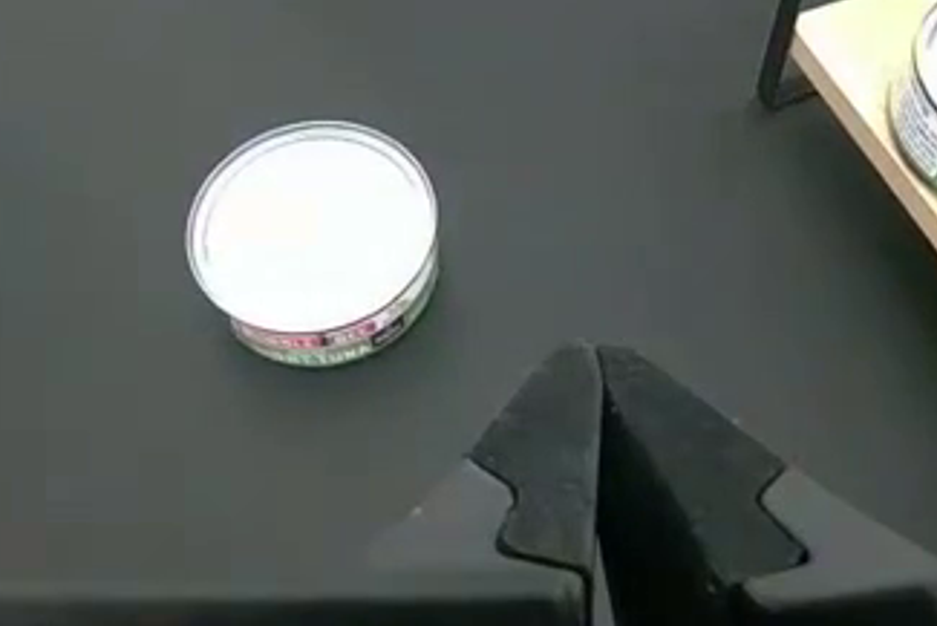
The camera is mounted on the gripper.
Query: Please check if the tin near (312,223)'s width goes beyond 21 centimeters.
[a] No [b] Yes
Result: [a]
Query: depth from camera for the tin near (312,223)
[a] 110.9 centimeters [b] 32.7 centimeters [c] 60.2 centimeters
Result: [b]
